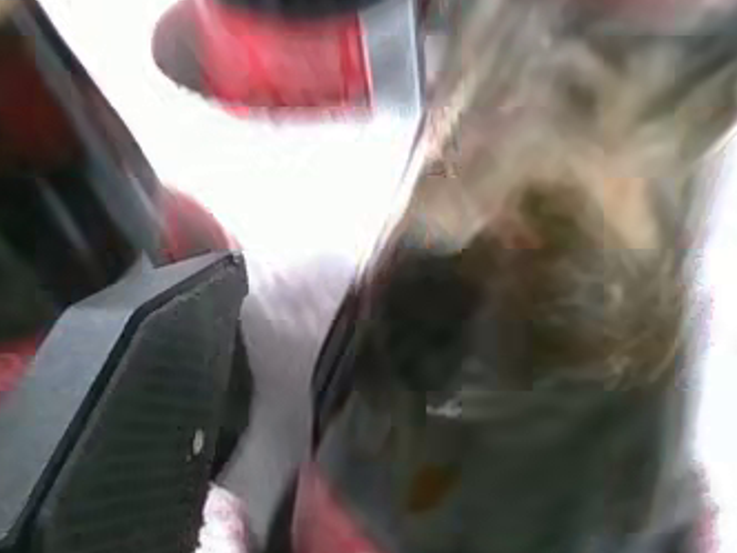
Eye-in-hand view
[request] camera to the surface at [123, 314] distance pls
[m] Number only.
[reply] 0.081
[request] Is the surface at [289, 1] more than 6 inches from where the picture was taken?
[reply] Yes
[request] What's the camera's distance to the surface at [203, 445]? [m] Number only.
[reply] 0.093
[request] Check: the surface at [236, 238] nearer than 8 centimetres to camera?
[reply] No
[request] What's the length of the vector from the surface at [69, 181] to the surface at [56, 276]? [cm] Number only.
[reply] 1.4
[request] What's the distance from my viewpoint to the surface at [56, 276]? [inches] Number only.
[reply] 5.3
